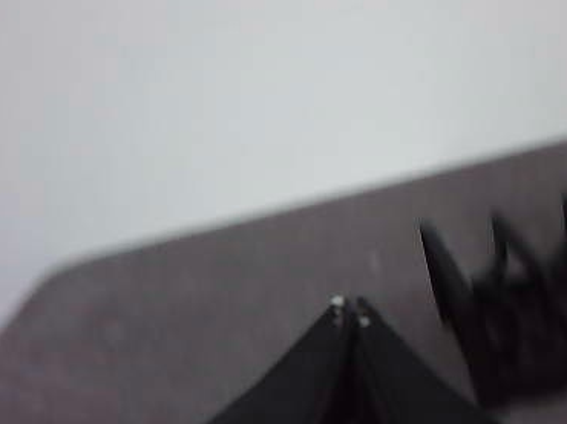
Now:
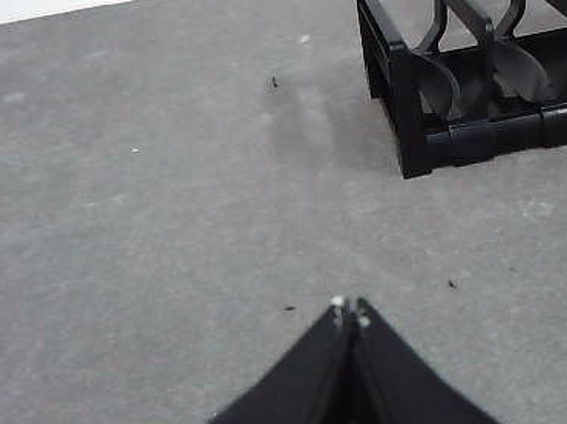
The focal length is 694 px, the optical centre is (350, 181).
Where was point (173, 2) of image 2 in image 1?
[253, 226]
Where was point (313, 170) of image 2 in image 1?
hidden
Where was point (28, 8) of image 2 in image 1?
[124, 239]
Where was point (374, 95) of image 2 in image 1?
[445, 324]
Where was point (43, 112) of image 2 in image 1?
[141, 348]
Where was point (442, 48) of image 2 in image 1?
[505, 279]
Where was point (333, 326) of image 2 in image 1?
on the gripper
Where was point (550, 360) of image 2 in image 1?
out of view
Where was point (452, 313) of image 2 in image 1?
out of view
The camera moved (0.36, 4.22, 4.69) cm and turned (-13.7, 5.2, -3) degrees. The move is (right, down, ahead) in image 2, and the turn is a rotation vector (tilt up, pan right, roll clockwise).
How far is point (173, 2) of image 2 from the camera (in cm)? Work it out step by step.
Same point in image 1: (253, 226)
Lens distortion: small
Corrected for the turn = (253, 226) rotated by (13.7, -5.2, 3) degrees = (188, 51)
Shift in y = 51 - 2 = 49 px
Pixels from centre = 51 - 181 = -130 px
Depth = (focal length * move down - pixels from centre * move ahead) / shift = (694 * 4.22 - (-130) * 4.69) / 49 = (2928.68 - (-609.7)) / 49 = 3538.38 / 49 = 72.2 cm
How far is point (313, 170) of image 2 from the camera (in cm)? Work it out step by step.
Same point in image 1: hidden, so can't triangulate
Depth by eye: about 41.6 cm
